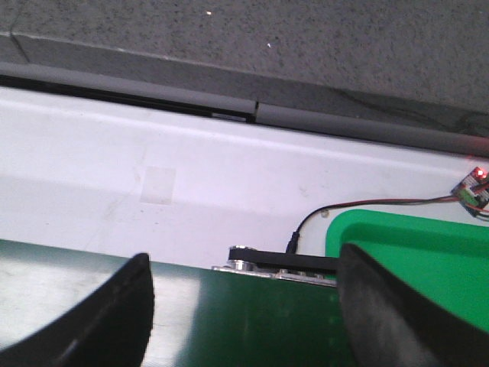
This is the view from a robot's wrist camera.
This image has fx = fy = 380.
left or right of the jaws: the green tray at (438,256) right
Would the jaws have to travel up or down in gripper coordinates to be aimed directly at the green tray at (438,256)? down
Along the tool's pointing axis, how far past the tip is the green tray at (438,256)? 22.2 cm
